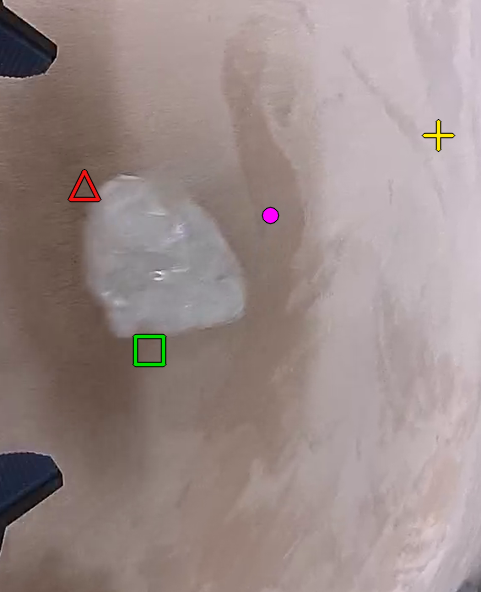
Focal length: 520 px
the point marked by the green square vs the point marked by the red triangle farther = the point marked by the green square
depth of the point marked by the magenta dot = 24 centimeters
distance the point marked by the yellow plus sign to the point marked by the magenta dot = 21 centimeters
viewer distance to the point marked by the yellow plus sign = 37 centimeters
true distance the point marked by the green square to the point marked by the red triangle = 7 centimeters
